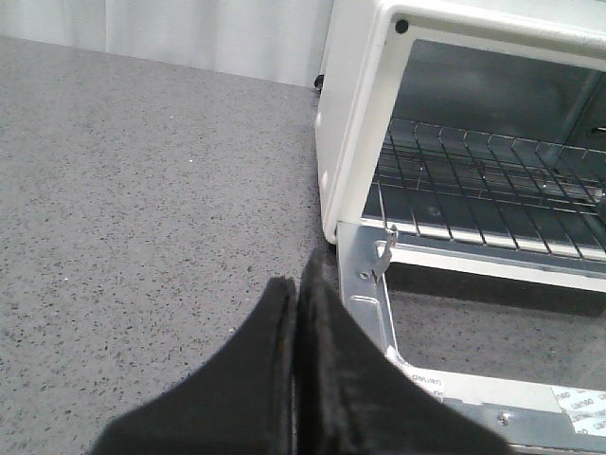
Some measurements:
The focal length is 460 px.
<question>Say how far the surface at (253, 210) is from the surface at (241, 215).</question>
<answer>0.013 meters.</answer>
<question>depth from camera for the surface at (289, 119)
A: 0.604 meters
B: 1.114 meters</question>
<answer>A: 0.604 meters</answer>
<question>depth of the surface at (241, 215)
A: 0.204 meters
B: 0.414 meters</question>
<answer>B: 0.414 meters</answer>
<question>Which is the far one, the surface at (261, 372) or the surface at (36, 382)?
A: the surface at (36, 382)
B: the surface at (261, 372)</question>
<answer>A: the surface at (36, 382)</answer>
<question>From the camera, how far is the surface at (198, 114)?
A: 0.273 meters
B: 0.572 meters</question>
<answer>B: 0.572 meters</answer>
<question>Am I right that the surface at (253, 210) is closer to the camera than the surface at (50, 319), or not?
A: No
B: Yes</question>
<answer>A: No</answer>
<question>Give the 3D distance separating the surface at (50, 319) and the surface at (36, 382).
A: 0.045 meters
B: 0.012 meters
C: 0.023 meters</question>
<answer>A: 0.045 meters</answer>
